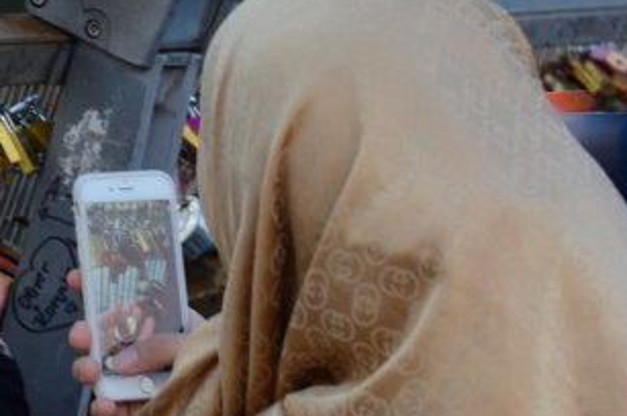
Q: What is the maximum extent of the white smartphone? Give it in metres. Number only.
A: 0.14
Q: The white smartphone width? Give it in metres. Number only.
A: 0.06
